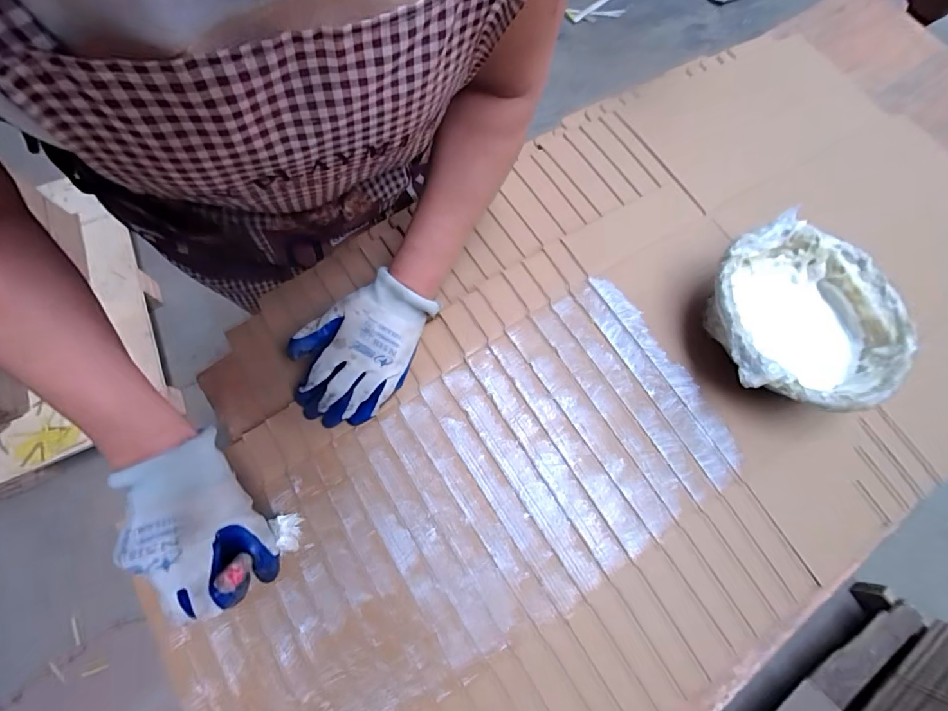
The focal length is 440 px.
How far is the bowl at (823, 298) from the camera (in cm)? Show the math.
Edge pixels: (703, 325), (914, 327)
Actual size ~ 22.0 cm
Size in the image = sqrt((914 - 703)**2 + (327 - 325)**2) = 211 px
Depth = focal length * actual size / size in the image = 440 * 22.0 / 211 = 45.9 cm
